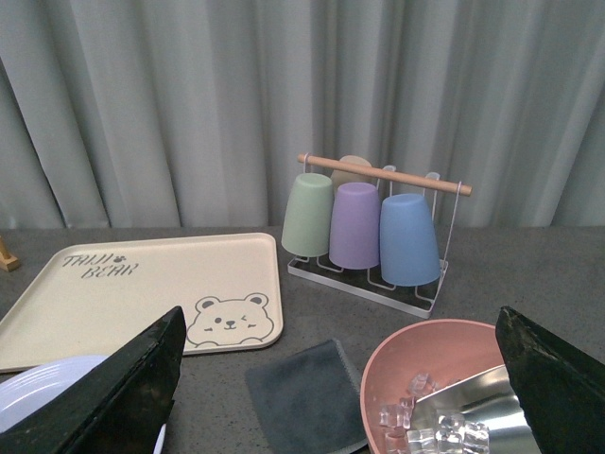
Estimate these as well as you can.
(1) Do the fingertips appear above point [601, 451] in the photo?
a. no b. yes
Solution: b
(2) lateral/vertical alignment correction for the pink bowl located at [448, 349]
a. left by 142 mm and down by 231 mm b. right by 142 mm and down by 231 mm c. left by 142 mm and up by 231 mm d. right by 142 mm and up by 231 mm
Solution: b
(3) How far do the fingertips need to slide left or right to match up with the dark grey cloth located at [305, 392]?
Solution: left by 6 mm
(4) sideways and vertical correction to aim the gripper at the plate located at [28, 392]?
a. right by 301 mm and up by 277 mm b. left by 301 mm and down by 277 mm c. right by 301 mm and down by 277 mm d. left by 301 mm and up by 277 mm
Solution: b
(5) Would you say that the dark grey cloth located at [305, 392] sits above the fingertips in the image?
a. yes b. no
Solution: b
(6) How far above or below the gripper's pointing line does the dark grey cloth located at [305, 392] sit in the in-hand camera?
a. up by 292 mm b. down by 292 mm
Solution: b
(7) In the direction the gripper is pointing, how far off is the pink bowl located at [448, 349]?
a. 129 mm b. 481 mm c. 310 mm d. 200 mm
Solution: d
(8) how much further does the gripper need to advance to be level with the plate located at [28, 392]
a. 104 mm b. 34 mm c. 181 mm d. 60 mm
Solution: c
